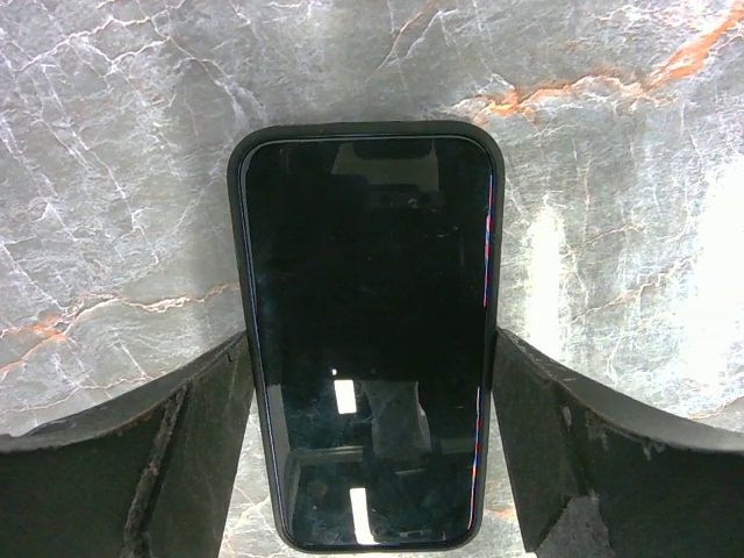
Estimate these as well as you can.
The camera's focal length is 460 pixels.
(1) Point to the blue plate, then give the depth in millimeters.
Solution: No blue plate in view, so I can't say.
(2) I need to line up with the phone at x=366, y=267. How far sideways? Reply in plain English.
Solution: My estimate is 2 millimeters left.
